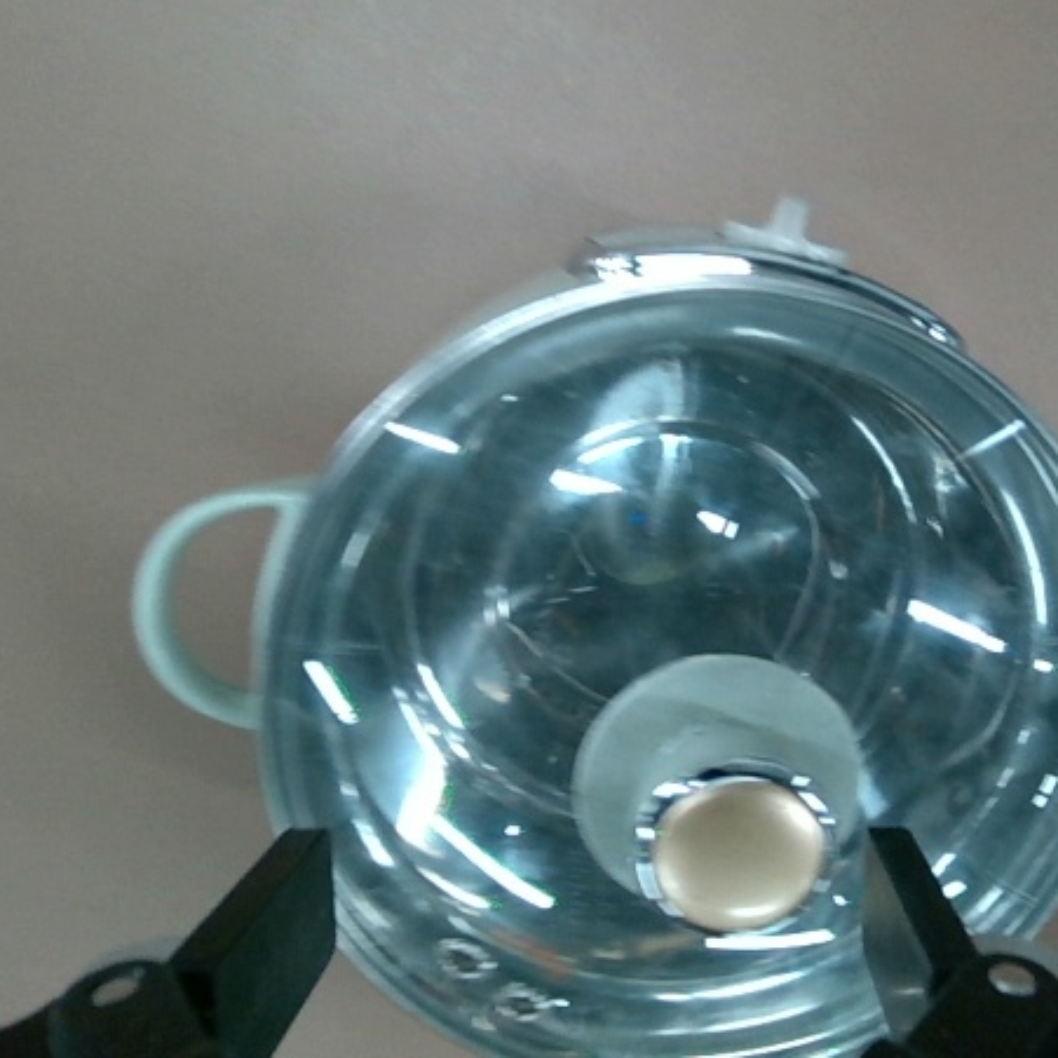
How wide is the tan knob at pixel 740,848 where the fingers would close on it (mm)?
It measures about 38 mm.
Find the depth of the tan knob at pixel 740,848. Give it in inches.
Depth: 7.8 in.
